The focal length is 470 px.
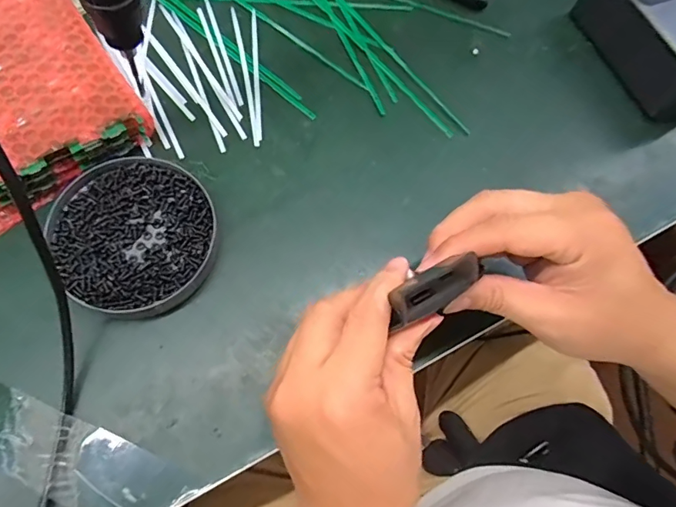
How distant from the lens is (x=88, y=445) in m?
0.272

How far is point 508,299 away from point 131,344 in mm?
233

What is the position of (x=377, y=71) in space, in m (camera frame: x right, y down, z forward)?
(0.032, -0.152, 0.402)

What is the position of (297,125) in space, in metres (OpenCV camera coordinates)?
(-0.033, -0.102, 0.374)

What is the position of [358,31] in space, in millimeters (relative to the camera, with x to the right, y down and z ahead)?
(16, -194, 417)

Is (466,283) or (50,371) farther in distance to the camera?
(50,371)

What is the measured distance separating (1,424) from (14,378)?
0.028 metres

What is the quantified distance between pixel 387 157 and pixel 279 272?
0.418 ft

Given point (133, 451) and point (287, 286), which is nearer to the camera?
point (133, 451)

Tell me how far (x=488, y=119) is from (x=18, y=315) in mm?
381

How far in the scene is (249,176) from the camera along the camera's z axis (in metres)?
0.351

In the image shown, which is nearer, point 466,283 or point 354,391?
point 354,391

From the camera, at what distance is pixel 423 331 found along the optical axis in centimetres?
25.0

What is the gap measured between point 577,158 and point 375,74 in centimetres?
17.4

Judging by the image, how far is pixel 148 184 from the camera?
324 mm

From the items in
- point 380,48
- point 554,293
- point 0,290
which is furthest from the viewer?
point 380,48

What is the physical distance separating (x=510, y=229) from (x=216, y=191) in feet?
0.664

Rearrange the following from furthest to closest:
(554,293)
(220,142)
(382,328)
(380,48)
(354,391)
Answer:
(380,48) → (220,142) → (554,293) → (382,328) → (354,391)

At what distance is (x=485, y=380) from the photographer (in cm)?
53.3

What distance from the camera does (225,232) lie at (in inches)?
13.01

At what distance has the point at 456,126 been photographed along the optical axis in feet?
1.277

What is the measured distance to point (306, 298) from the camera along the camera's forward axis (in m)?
0.325

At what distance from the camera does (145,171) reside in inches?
12.81
